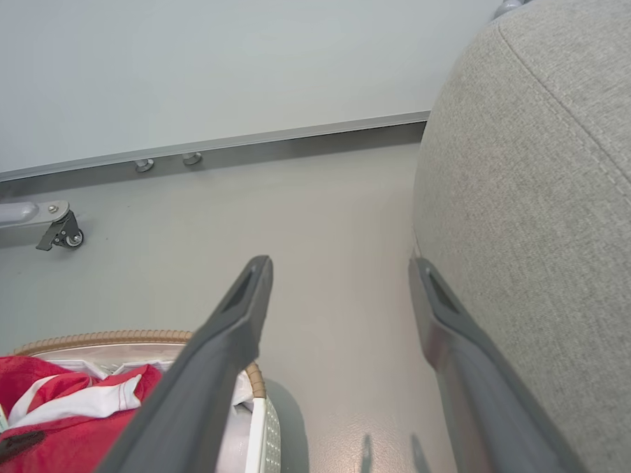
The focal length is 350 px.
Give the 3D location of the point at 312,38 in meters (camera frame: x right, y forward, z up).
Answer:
(-0.005, 0.496, 0.288)

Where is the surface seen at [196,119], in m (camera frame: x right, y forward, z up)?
(-0.204, 0.596, 0.202)

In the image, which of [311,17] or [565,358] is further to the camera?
[311,17]

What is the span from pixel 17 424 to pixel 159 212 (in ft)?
1.385

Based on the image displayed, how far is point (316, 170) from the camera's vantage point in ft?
2.140

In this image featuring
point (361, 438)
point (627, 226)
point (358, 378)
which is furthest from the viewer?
point (358, 378)

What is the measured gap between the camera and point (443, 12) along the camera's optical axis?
471mm

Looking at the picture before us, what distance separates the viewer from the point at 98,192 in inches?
28.23

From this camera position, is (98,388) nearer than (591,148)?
No

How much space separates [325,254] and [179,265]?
0.240 m

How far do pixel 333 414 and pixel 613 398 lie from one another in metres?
0.322

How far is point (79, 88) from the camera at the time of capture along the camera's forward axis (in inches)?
21.46

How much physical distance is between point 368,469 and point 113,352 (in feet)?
0.946

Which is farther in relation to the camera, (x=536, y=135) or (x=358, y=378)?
(x=358, y=378)

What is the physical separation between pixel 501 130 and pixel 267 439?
275 mm

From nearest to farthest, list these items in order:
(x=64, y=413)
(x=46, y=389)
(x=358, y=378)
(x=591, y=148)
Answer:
1. (x=591, y=148)
2. (x=64, y=413)
3. (x=46, y=389)
4. (x=358, y=378)

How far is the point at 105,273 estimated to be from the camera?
582 mm

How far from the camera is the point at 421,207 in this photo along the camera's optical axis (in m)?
0.331

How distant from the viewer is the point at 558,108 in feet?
0.554

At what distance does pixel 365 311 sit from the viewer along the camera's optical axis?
0.461 meters

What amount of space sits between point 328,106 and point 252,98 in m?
0.128

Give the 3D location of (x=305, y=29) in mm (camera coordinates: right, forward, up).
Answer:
(-14, 488, 296)

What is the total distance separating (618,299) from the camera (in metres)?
0.124
